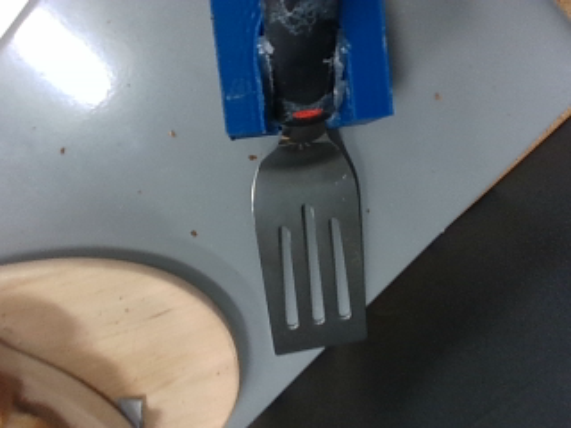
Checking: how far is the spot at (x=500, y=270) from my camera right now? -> Looks like 41.8 centimeters.
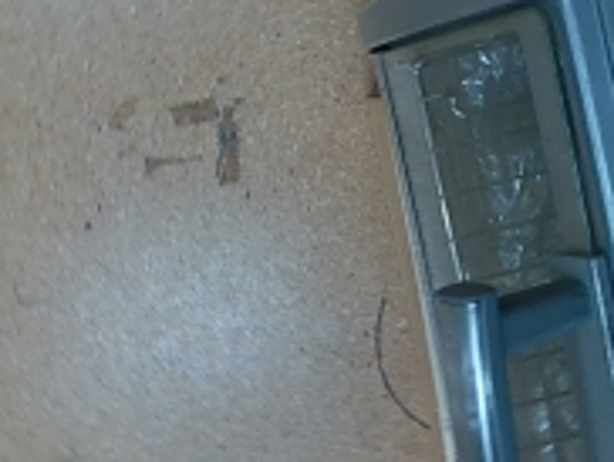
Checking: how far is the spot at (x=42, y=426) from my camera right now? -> Looks like 54.1 centimeters.
